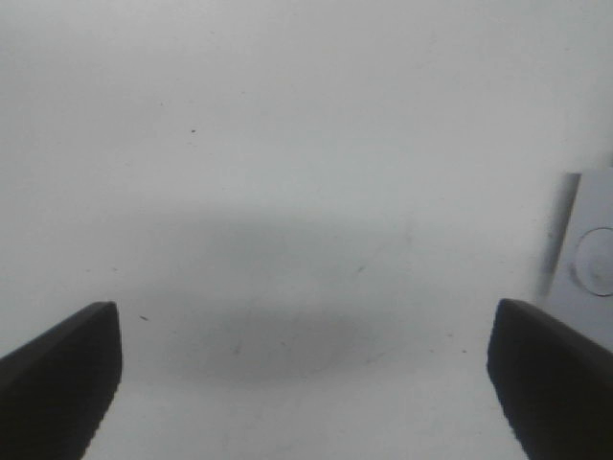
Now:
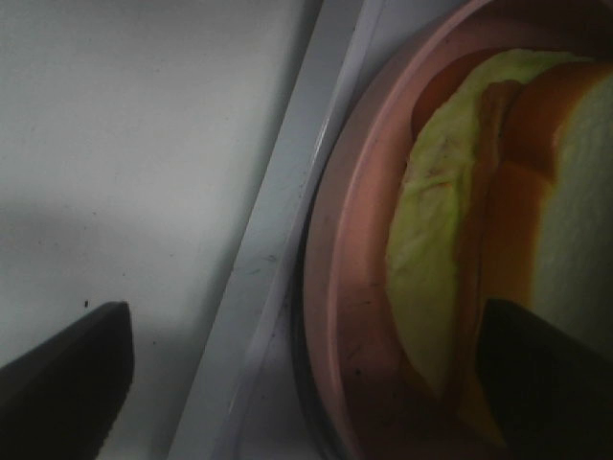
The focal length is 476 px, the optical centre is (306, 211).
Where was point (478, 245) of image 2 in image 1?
out of view
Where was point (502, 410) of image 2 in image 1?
on the gripper
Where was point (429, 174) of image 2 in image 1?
out of view
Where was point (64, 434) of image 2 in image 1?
on the gripper
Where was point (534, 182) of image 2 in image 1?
out of view
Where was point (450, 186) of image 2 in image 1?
out of view
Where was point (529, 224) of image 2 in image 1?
out of view
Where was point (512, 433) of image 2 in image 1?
on the gripper
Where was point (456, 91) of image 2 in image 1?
out of view
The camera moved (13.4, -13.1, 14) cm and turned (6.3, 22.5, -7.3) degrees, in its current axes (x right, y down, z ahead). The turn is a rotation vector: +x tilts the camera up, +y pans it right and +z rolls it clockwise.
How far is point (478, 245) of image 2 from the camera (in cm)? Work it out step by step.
Same point in image 1: out of view, so can't triangulate
Depth ≈ 17.6 cm
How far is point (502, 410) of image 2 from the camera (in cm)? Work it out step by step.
Same point in image 1: it moves with the camera, so can't triangulate
Depth ≈ 11.0 cm
